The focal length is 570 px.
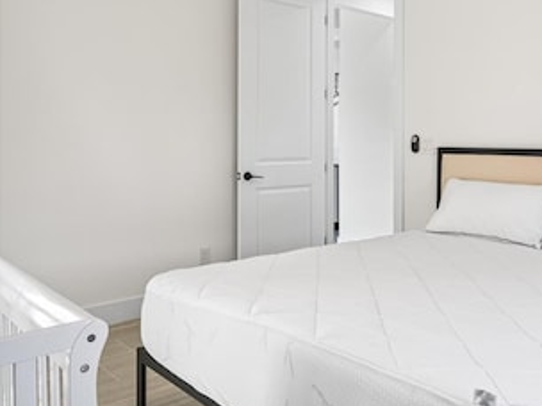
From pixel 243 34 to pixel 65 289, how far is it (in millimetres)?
1900

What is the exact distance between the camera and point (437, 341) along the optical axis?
4.78 ft

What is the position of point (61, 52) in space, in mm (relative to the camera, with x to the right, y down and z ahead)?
(-1139, -849, 3342)

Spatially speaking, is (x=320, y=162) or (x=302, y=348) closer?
(x=302, y=348)

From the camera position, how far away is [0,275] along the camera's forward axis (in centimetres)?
154

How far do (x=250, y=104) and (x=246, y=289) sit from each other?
84.5 inches

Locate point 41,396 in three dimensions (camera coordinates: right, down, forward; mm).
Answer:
(-442, 378, 1269)

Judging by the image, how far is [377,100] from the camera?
5104mm

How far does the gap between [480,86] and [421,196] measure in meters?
0.84

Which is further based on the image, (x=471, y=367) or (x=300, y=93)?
(x=300, y=93)

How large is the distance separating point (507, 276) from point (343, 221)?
3433 millimetres

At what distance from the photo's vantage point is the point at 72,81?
339 cm

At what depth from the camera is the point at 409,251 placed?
8.49 feet

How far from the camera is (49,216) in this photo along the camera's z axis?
3405mm

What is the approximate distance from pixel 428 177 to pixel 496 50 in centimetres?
92

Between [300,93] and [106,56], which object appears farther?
[300,93]

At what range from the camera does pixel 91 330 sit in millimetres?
1052

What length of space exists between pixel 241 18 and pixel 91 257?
1.77 metres

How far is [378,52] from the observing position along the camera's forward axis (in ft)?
16.7

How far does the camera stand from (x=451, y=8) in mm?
3330

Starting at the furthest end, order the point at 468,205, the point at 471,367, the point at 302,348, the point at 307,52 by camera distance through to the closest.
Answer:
the point at 307,52, the point at 468,205, the point at 302,348, the point at 471,367

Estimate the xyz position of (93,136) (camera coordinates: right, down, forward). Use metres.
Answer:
(-1.00, -0.40, 3.50)

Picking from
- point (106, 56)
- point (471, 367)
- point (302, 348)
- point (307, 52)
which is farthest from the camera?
point (307, 52)
